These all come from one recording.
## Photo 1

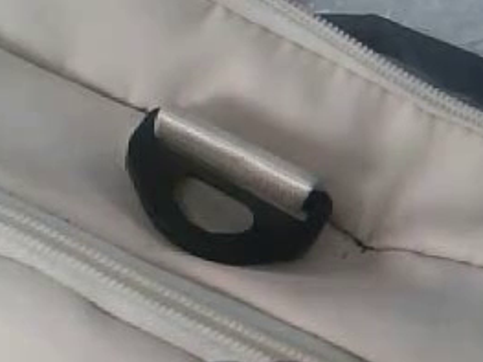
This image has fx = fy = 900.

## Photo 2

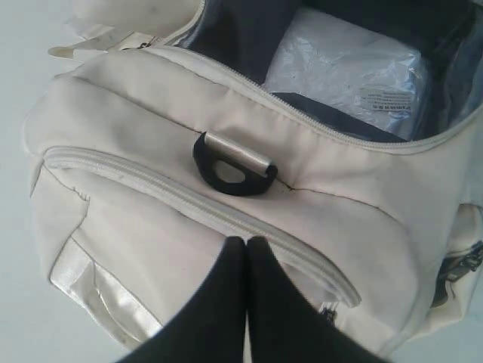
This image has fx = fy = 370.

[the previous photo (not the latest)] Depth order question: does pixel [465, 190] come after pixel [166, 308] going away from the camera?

Yes.

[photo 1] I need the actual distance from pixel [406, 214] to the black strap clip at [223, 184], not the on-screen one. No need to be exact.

Roughly 4 centimeters.

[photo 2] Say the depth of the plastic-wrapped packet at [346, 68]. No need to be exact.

Roughly 42 centimeters.

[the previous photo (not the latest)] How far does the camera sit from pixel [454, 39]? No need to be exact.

Roughly 41 centimeters.

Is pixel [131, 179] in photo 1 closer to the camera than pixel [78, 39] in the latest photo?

Yes.

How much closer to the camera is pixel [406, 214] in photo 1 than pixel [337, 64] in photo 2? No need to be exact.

22 centimeters.

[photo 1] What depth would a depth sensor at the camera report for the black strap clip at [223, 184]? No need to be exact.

Roughly 20 centimeters.

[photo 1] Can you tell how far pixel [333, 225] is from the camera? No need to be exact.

Roughly 21 centimeters.

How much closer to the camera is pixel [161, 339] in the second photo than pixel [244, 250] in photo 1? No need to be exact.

13 centimeters.

